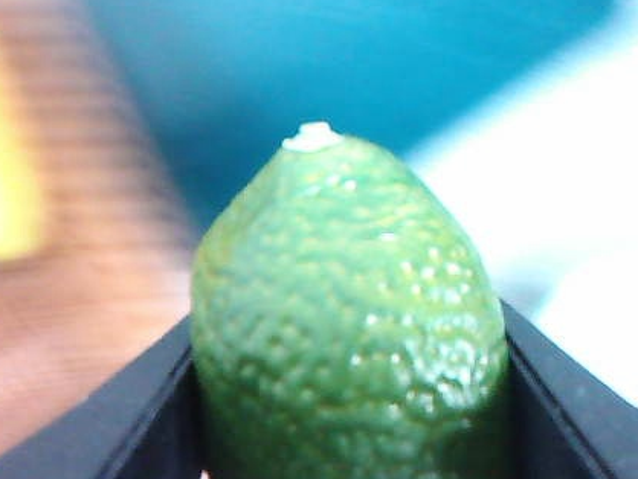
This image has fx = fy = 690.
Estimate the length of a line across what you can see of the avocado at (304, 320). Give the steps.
Physical size ≈ 4.4 cm
Opposite edges: (191, 322), (502, 319)
Size in pixels = √((502 − 191)² + (322 − 319)²) = 311 px
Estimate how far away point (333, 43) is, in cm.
33.3
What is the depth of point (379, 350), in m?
0.083
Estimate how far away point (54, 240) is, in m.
0.265
